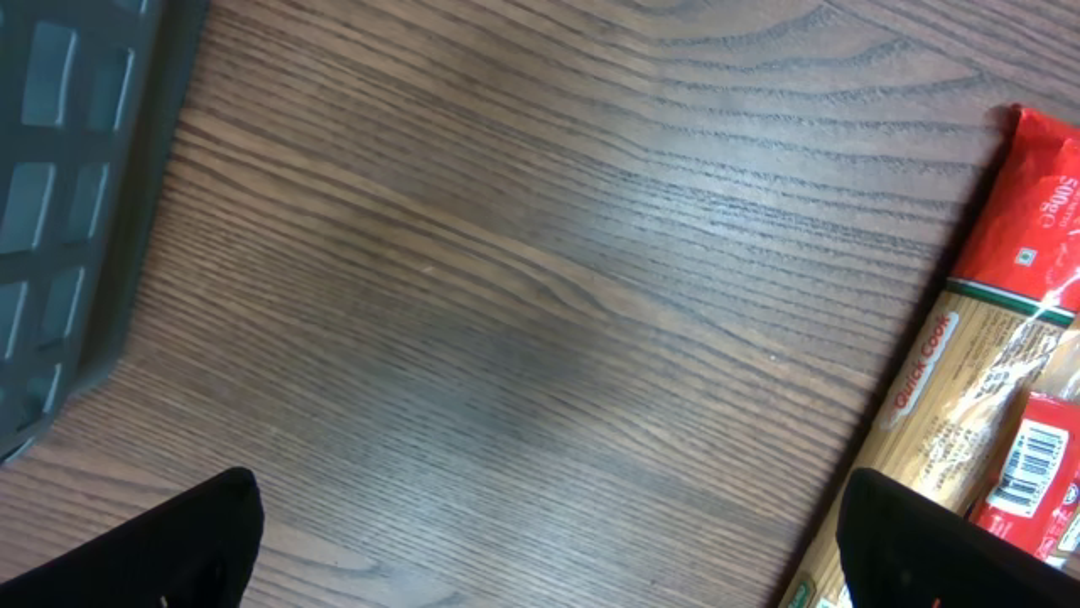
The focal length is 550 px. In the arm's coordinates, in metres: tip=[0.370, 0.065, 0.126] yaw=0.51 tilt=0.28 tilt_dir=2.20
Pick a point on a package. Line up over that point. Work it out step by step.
Package: at (1003, 313)
Going straight down, the gripper lands at: (550, 331)
Gap right in the picture ≈ 0.164 m
Gap up in the picture ≈ 0.015 m
Picture right, in the arm's axes = (cos(yaw), sin(yaw)) = (cos(0.51), sin(0.51)) = (0.873, 0.488)
Picture up, in the arm's axes = (-sin(yaw), cos(yaw)) = (-0.488, 0.873)
Move = gap right × picture right + gap up × picture up = 0.164 × (0.873, 0.488) + 0.015 × (-0.488, 0.873) = (0.136, 0.093) m
Goal = tip + move = (0.370, 0.065) + (0.136, 0.093) = (0.506, 0.158) m
Length of the move = √(0.136² + 0.093²) = 0.165 m
Lined up before the move (within 0.02 m)? 0.165 ≥ 0.02, so no
